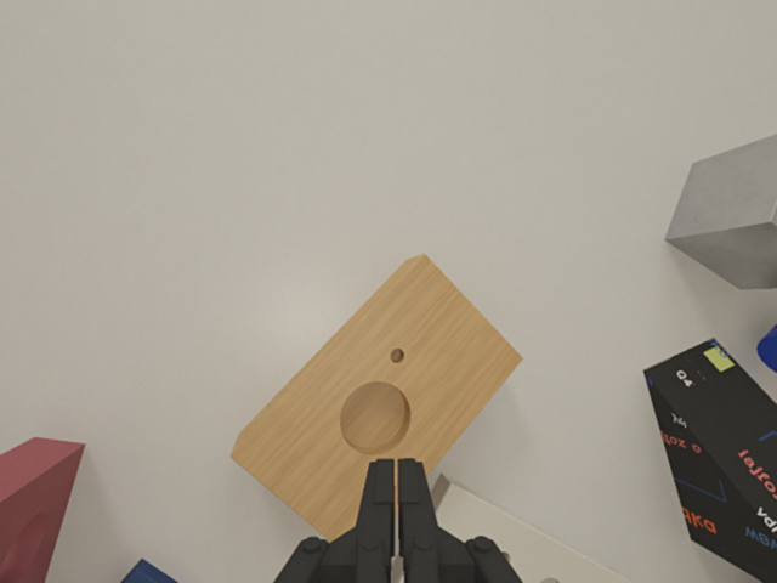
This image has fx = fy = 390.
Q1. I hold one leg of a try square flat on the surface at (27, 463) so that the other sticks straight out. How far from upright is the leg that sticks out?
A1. 90 degrees.

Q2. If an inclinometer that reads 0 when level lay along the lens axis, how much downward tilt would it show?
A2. 75 degrees.

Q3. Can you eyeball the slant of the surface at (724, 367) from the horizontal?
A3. 33 degrees.

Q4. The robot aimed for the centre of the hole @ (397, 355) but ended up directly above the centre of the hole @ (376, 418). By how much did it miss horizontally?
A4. 3.2 cm.

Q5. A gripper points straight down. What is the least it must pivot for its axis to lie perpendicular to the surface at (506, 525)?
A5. 0 degrees.

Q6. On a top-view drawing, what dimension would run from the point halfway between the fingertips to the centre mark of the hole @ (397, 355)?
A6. 4.3 cm.

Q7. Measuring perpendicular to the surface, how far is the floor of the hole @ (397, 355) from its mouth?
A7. 0.8 cm.

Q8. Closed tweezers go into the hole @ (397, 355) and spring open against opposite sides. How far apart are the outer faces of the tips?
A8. 0.7 cm.

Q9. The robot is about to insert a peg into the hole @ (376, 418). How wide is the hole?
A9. 3.6 cm.

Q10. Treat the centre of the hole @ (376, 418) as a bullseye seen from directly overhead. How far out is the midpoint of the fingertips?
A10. 1.1 cm.

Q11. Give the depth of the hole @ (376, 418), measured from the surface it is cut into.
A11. 1.1 cm.

